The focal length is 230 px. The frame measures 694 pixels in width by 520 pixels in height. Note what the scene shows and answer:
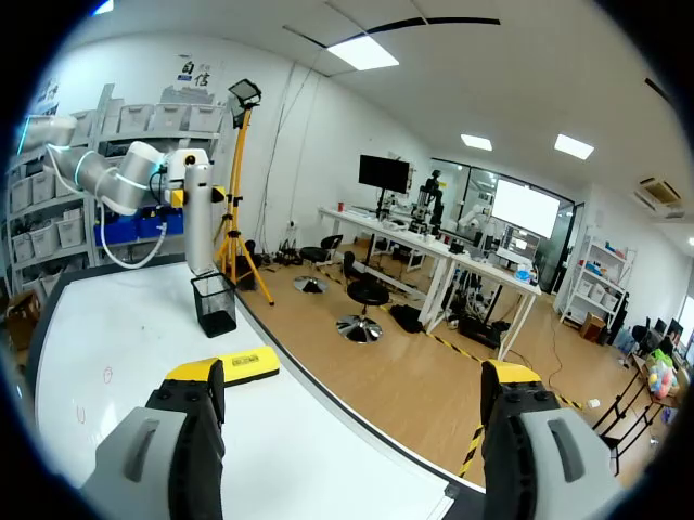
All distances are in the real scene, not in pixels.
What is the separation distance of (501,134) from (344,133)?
2681mm

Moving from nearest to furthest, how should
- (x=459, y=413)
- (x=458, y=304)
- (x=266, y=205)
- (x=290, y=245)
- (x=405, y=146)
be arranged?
(x=459, y=413), (x=458, y=304), (x=266, y=205), (x=290, y=245), (x=405, y=146)

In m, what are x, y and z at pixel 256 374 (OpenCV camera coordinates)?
(-0.152, 0.172, 0.308)

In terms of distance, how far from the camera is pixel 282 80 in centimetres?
200.5

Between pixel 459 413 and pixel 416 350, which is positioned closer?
pixel 459 413

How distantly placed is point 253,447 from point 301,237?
3.128m

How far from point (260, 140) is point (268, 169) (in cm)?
38.1

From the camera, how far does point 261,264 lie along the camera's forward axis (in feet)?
8.514

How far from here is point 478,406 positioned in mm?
1118

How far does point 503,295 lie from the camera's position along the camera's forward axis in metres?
3.367

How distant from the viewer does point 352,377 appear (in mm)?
1303

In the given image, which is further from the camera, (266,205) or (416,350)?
(266,205)

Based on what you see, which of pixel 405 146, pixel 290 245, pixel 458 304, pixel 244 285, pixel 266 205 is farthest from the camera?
pixel 405 146

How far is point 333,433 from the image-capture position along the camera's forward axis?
10.08 inches

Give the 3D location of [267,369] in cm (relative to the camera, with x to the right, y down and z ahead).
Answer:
(-13.6, 16.7, 32.0)

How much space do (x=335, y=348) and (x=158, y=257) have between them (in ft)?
4.157

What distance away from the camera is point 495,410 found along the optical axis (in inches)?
2.24

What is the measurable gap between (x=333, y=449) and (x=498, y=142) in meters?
4.763

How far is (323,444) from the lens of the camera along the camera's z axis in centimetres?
23.5

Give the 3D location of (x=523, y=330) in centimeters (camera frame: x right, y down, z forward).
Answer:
(212.4, 82.1, 218.6)

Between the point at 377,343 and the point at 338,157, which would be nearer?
the point at 377,343

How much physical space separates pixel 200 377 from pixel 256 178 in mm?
2738

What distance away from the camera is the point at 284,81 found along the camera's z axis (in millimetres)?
2033
